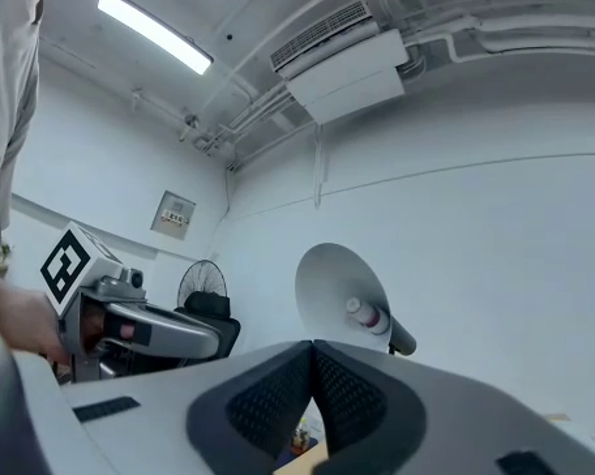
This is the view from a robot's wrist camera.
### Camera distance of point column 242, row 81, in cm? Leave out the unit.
176.8

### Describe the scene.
This is a low view looking up in a white-walled room with exposed pipes and a long bright light on the ceiling. A hand at the left holds a grey device topped by a cube with black-and-white markers, and a fan stands behind it. To the right of the fan is a round, flared white shade with a bulb inside.

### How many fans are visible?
One fan

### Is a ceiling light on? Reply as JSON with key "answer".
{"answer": "yes"}

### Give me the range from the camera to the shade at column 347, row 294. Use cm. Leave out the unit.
27.9

